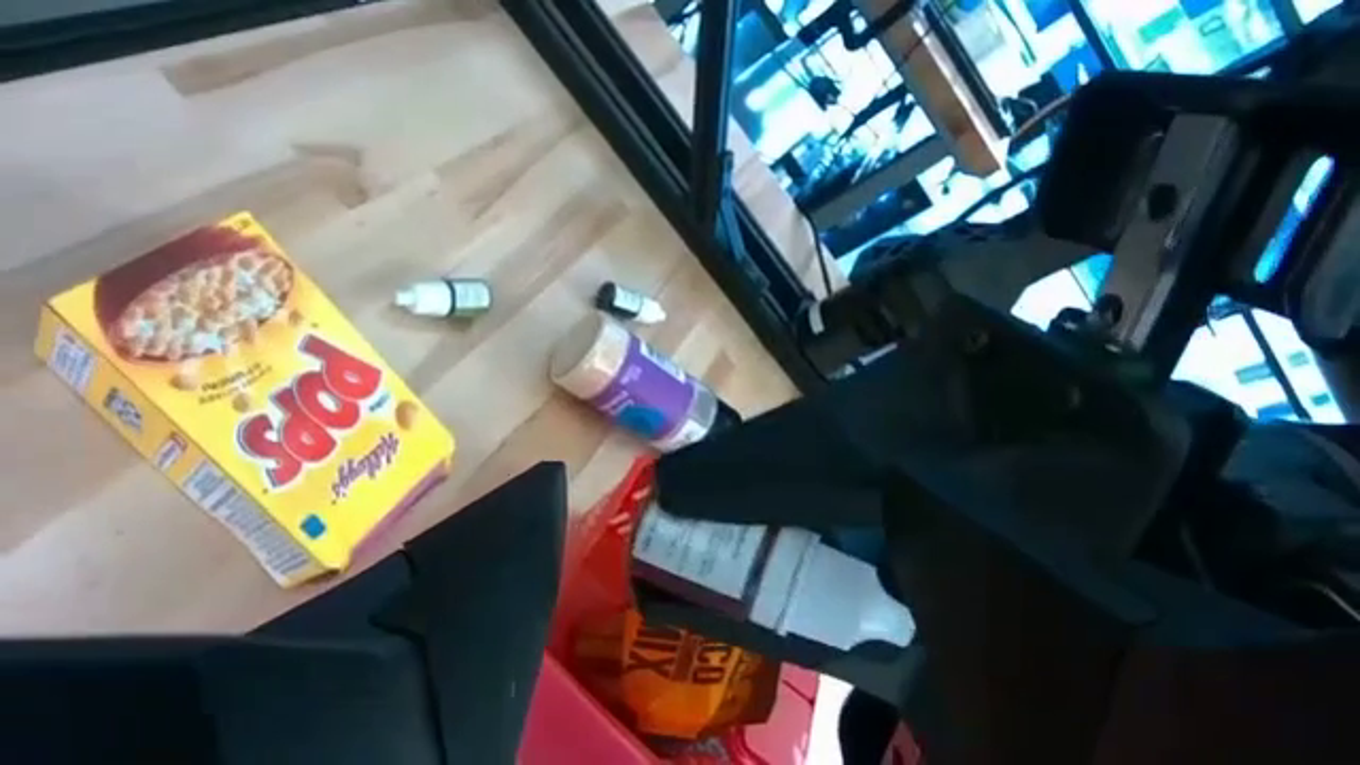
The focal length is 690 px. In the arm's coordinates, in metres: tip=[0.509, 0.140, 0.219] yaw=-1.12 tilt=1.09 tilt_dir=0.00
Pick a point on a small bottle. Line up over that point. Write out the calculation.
Small bottle: pixel (757, 572)
Spot straight below the gripper: (711, 507)
Gap right in the picture: about 0.009 m
Gap up in the picture: about -0.010 m
Picture right, in the arm's axes = (cos(yaw), sin(yaw)) = (cos(-1.12), sin(-1.12)) = (0.436, -0.900)
Picture up, in the arm's axes = (-sin(yaw), cos(yaw)) = (0.900, 0.436)
Move = gap right * picture right + gap up * picture up = 0.009 * (0.436, -0.900) + (-0.010) * (0.900, 0.436) = (-0.005, -0.012) m
Goal = tip + move = (0.509, 0.140) + (-0.005, -0.012) = (0.504, 0.128) m
Distance to move = sqrt((-0.005)^2 + (-0.012)^2) = 0.013 m
Already lined up (within 0.02 m)? 0.013 < 0.02, so yes
